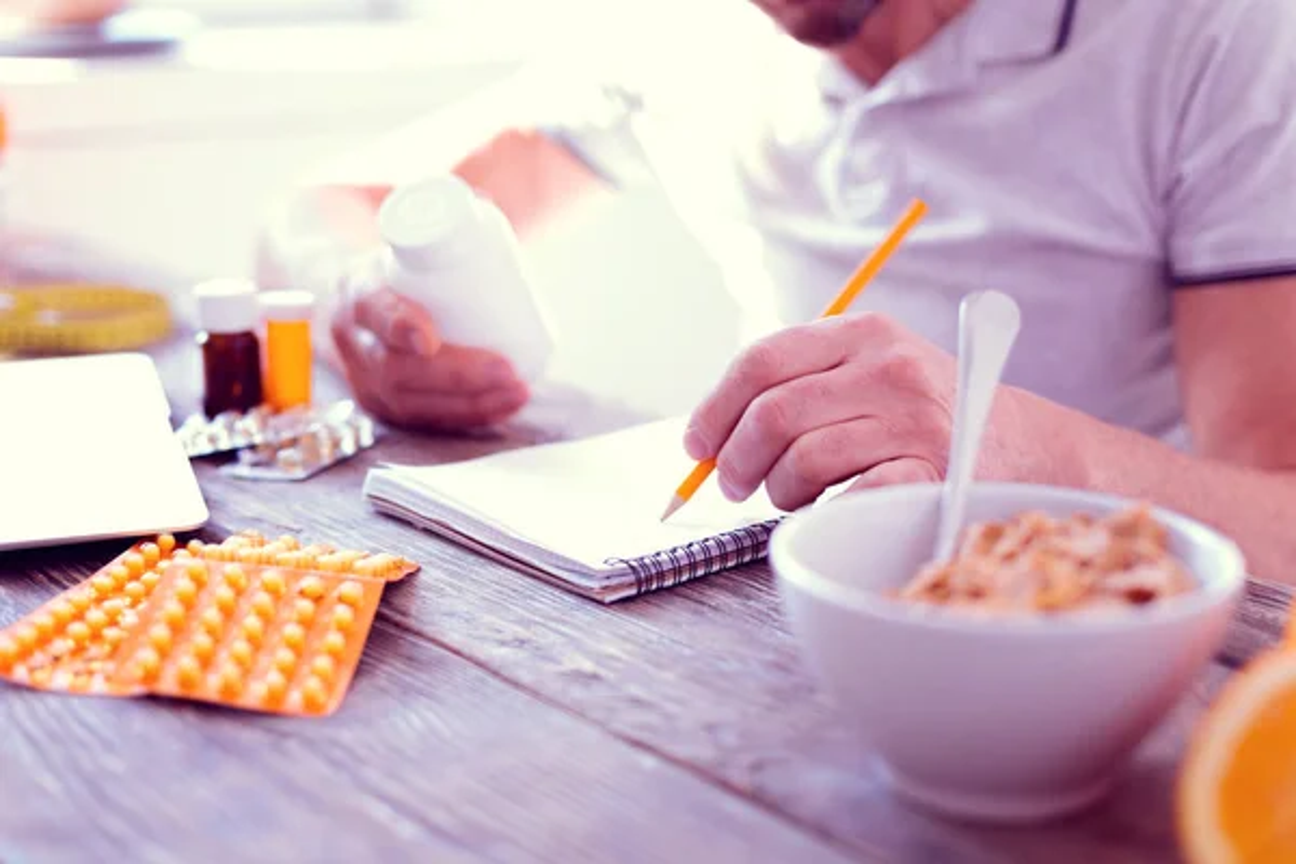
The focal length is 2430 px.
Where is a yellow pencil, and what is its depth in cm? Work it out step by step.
Pixel: (830, 312)
Edges: (662, 519), (925, 204)
Apparent span = sqrt((925 - 662)^2 + (519 - 204)^2) = 410 px
Actual span: about 16.6 cm
Distance = focal length * actual span / apparent span = 2430 * 16.6 / 410 = 98.4 cm
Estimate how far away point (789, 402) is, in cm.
88.3
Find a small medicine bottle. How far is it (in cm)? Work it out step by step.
Pixel: (465, 271)
Edges: (400, 186), (543, 374)
Apparent span = sqrt((543 - 400)^2 + (374 - 186)^2) = 236 px
Actual span: about 10.1 cm
Distance = focal length * actual span / apparent span = 2430 * 10.1 / 236 = 104.0 cm
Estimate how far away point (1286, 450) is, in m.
1.03
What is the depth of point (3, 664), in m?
0.77
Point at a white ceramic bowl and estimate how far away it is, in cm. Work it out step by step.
Pixel: (990, 670)
Edges: (787, 610), (1180, 696)
Apparent span = sqrt((1180 - 787)^2 + (696 - 610)^2) = 402 px
Actual span: about 10.9 cm
Distance = focal length * actual span / apparent span = 2430 * 10.9 / 402 = 65.9 cm
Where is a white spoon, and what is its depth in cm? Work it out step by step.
Pixel: (975, 400)
Edges: (942, 560), (994, 292)
Apparent span = sqrt((994 - 942)^2 + (560 - 292)^2) = 273 px
Actual span: about 8.5 cm
Distance = focal length * actual span / apparent span = 2430 * 8.5 / 273 = 75.7 cm
